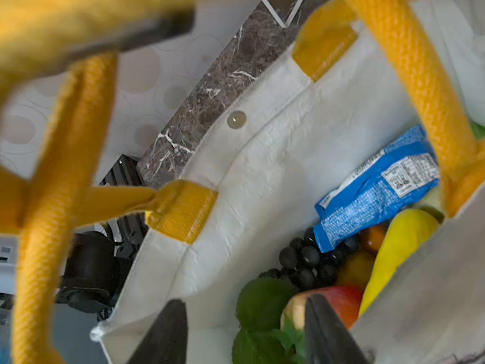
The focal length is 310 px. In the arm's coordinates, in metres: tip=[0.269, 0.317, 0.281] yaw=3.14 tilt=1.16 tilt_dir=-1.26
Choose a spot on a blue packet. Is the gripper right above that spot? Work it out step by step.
Blue packet: at (377, 189)
Spot straight below the gripper: (414, 340)
Gap right in the picture ≈ 0.017 m, ignoring height (the point only appears left of the landing spot because of the viewpoint)
Gap up in the picture ≈ 0.099 m
Picture right, in the arm's axes = (cos(yaw), sin(yaw)) = (cos(3.14), sin(3.14)) = (-1.000, 0.002)
Picture up, in the arm's axes = (-sin(yaw), cos(yaw)) = (-0.002, -1.000)
Move = gap right * picture right + gap up * picture up = 0.017 * (-1.000, 0.002) + 0.099 * (-0.002, -1.000) = (-0.017, -0.099) m
Target = tip + move = (0.269, 0.317) + (-0.017, -0.099) = (0.252, 0.218) m
Length of the move = sqrt((-0.017)^2 + (-0.099)^2) = 0.100 m
Lined up (within 0.02 m)? 0.100 >= 0.02, so no
